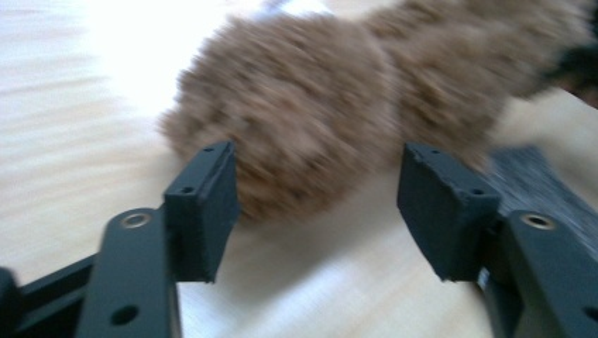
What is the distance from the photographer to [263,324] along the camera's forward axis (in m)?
0.166

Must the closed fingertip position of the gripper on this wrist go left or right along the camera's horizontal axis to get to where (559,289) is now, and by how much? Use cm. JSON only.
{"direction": "right", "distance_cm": 4.0}

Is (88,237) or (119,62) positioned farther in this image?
(119,62)

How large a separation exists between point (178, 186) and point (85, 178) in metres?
0.166

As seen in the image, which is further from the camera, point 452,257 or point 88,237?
point 88,237

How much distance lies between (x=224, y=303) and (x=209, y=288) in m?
0.013

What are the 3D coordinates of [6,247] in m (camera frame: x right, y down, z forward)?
(-0.159, 0.042, 0.166)

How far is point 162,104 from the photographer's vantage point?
0.258 m

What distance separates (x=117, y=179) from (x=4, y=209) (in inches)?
2.34

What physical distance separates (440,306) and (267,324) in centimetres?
11.0

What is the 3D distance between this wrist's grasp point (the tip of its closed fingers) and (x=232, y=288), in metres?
0.108

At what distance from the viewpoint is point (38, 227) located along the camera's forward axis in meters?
0.176

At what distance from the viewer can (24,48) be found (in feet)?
0.888

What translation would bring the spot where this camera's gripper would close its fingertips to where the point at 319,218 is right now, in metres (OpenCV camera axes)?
(0.010, 0.040, 0.108)

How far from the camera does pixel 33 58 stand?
265 mm

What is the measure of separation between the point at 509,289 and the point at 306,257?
0.452 feet

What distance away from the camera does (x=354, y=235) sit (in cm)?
21.3

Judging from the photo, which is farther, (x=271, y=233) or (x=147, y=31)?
(x=147, y=31)

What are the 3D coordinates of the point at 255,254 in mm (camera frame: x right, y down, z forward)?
(-27, 53, 191)

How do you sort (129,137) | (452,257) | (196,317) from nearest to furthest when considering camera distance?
1. (452,257)
2. (196,317)
3. (129,137)

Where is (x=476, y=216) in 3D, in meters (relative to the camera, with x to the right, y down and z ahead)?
(0.044, 0.012, 0.075)

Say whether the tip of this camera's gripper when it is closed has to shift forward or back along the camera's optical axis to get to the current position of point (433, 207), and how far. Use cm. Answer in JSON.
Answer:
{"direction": "back", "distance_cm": 2.1}

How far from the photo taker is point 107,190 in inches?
7.80

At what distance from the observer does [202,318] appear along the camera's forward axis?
16.2 centimetres

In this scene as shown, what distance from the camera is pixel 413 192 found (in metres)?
0.098

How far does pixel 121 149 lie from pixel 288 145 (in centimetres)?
14.2

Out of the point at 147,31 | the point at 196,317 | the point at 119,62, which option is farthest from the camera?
the point at 147,31
